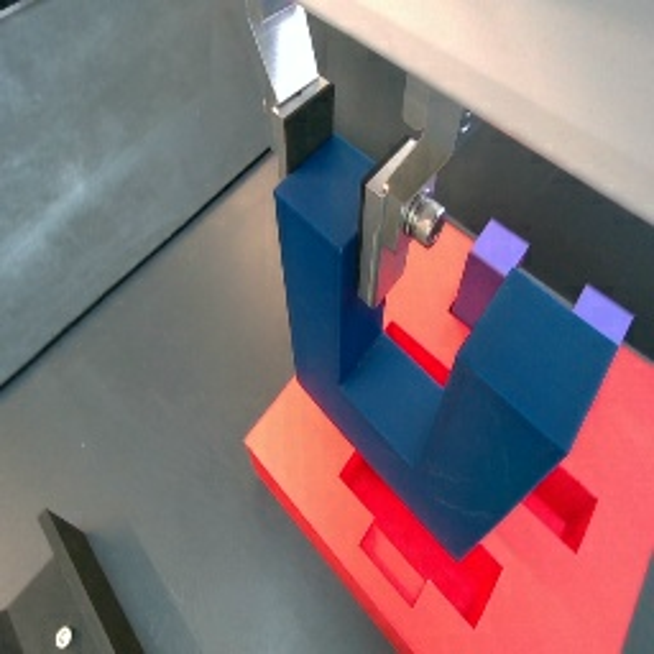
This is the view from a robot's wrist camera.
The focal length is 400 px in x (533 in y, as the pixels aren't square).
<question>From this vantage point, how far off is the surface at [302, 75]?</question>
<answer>The depth of the surface at [302, 75] is 13.1 cm.</answer>
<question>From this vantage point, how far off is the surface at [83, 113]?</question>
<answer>The depth of the surface at [83, 113] is 40.3 cm.</answer>
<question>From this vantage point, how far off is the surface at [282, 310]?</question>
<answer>The depth of the surface at [282, 310] is 39.8 cm.</answer>
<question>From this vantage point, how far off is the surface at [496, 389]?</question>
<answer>The depth of the surface at [496, 389] is 10.2 cm.</answer>
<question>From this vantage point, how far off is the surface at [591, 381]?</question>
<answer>The depth of the surface at [591, 381] is 10.1 cm.</answer>
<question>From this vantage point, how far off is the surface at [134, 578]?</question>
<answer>The depth of the surface at [134, 578] is 29.7 cm.</answer>
